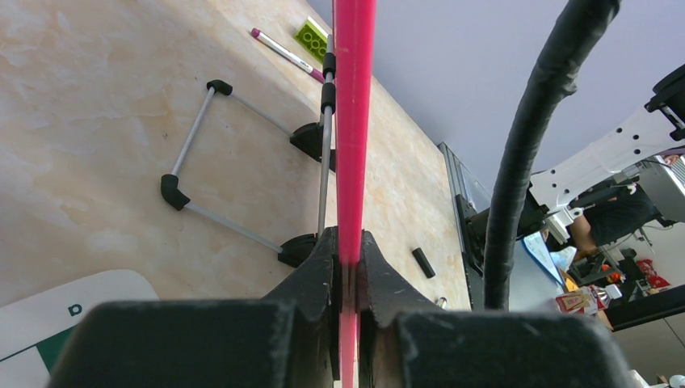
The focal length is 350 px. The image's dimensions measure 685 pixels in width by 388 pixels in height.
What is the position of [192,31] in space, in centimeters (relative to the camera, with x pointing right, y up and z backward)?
(-16.1, 16.8, -35.8)

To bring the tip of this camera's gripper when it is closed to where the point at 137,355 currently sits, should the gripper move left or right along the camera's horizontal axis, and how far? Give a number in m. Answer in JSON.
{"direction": "left", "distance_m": 0.019}

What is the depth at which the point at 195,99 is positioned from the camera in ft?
1.013

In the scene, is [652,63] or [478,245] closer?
[478,245]

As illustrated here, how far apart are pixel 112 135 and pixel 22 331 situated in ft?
0.421

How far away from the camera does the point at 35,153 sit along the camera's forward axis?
7.50 inches

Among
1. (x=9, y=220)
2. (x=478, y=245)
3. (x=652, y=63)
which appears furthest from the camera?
(x=652, y=63)

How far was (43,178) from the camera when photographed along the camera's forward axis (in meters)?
0.187

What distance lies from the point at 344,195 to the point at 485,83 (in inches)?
32.60

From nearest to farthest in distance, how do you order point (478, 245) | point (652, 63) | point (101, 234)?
point (101, 234) < point (478, 245) < point (652, 63)

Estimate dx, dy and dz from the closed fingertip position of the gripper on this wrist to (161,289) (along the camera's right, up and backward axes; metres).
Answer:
(-0.110, -0.037, -0.054)

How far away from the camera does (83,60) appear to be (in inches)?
9.63

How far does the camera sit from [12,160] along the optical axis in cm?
18.1

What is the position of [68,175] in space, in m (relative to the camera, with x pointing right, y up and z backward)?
(-0.160, 0.010, -0.197)

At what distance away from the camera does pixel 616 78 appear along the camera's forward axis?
30.15 inches

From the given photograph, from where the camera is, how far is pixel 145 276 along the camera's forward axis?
0.201 m

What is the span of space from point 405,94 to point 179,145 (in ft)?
2.167

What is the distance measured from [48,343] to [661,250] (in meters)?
5.062

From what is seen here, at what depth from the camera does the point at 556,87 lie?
0.255ft

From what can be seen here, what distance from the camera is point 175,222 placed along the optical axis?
23.2 centimetres

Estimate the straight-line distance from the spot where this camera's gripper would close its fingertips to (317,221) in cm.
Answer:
20.1

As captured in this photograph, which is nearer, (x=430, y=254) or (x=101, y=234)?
(x=101, y=234)

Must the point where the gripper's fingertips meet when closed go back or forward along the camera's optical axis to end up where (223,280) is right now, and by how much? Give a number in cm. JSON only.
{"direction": "forward", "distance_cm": 8.8}

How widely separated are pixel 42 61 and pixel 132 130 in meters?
0.064

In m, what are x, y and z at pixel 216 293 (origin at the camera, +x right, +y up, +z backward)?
(-0.086, -0.065, -0.228)

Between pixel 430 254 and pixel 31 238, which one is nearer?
pixel 31 238

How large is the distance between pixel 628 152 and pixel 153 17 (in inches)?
23.46
